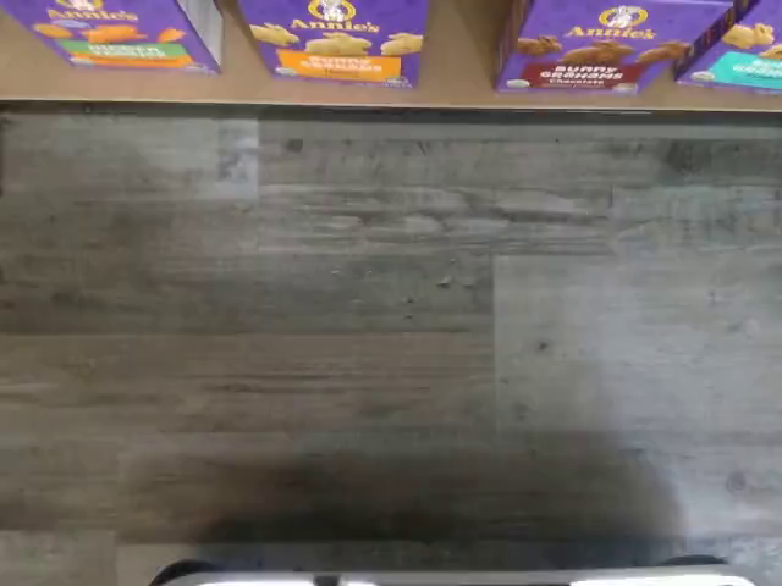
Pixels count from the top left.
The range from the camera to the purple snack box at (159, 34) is 24.0 in.
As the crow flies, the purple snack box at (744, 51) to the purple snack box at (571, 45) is 6.5 in.
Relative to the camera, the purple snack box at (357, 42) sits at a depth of 23.4 in.
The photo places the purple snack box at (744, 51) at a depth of 25.0 in.
